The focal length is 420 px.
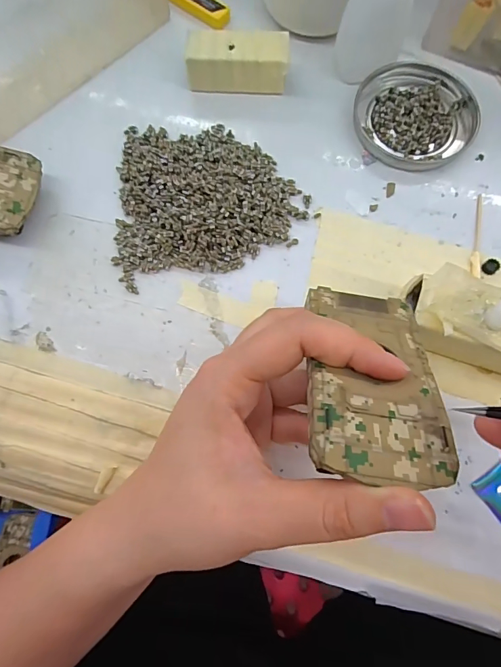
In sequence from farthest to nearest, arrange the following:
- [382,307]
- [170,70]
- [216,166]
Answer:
[170,70]
[216,166]
[382,307]

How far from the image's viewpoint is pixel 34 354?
234 millimetres

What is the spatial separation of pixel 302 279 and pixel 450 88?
0.574ft

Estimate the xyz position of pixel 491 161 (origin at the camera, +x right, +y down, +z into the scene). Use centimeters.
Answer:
(15.7, -11.2, 27.2)

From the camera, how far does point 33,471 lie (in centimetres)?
21.5

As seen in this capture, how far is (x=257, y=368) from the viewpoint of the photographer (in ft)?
0.529

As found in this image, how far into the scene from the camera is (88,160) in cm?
26.7

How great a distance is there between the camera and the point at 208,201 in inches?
9.98

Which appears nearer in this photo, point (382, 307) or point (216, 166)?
point (382, 307)

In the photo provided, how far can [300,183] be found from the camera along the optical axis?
0.266 m

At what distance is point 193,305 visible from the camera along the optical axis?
244 millimetres

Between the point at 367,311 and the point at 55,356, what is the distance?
17.0 cm

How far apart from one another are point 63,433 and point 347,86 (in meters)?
0.285

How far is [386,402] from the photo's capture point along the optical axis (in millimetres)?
152

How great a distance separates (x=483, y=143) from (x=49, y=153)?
280 millimetres

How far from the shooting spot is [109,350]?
236 millimetres

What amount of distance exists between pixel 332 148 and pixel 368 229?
6.4cm

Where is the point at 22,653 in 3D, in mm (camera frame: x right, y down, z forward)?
(-104, 147, 191)

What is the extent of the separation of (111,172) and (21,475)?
0.185 meters

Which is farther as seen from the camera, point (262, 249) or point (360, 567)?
point (262, 249)

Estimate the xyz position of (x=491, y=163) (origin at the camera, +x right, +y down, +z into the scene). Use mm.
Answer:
(157, -111, 271)

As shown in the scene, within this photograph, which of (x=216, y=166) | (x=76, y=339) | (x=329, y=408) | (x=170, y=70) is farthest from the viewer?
(x=170, y=70)

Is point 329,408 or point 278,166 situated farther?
point 278,166
